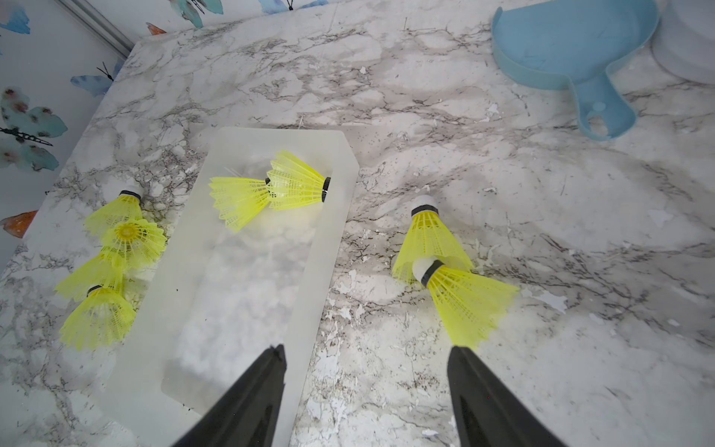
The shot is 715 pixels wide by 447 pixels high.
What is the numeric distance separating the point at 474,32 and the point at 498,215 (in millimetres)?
228

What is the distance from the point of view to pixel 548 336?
19.7 cm

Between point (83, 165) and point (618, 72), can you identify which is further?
point (83, 165)

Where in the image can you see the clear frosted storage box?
[248, 295]

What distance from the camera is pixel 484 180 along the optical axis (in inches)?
9.85

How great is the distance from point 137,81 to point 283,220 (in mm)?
487

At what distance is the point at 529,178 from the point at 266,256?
28.6 centimetres

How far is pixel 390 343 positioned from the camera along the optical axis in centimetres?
22.6

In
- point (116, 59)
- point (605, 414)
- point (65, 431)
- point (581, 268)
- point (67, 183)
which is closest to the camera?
point (605, 414)

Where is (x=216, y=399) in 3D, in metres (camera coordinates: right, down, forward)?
(-0.146, 0.168, 0.254)

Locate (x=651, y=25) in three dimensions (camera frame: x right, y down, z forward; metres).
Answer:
(0.277, -0.173, 0.236)

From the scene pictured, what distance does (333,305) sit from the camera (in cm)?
25.3

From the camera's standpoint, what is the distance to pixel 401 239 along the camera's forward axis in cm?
25.4

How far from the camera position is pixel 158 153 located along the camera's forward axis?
16.11 inches

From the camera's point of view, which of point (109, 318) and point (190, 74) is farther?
point (190, 74)

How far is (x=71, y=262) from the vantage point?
0.384 metres

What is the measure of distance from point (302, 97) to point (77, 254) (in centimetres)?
41.4

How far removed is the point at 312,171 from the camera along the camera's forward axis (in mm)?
269
